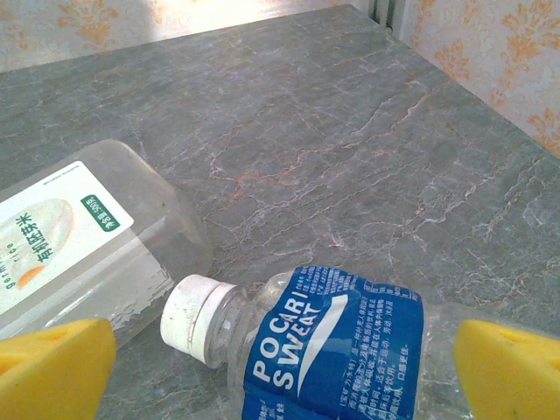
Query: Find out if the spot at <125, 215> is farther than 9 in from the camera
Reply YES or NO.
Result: NO
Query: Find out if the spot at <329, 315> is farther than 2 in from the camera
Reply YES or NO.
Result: YES
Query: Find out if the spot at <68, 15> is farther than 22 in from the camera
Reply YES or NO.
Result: NO
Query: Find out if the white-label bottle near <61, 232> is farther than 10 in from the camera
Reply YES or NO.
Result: NO
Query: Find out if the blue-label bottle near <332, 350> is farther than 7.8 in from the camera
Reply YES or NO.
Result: NO
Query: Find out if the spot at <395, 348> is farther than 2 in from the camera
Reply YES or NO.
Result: YES
